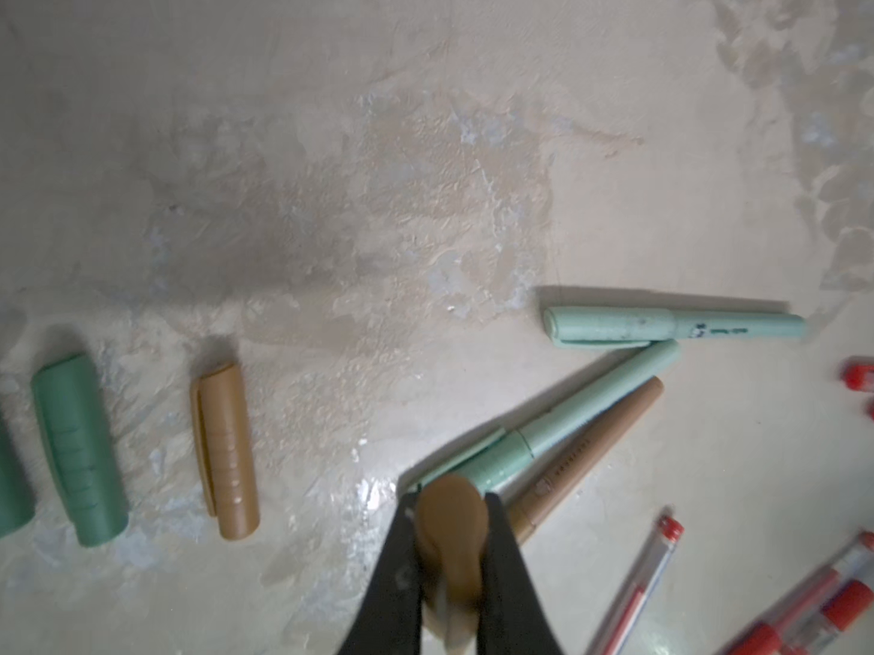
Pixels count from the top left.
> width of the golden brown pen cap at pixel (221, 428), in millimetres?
The real-world width of the golden brown pen cap at pixel (221, 428) is close to 19 millimetres.
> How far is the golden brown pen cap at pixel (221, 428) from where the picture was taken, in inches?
In camera coordinates, the golden brown pen cap at pixel (221, 428) has a depth of 5.2 inches.
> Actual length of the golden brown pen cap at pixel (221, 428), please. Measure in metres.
In real life, the golden brown pen cap at pixel (221, 428) is about 0.057 metres long.
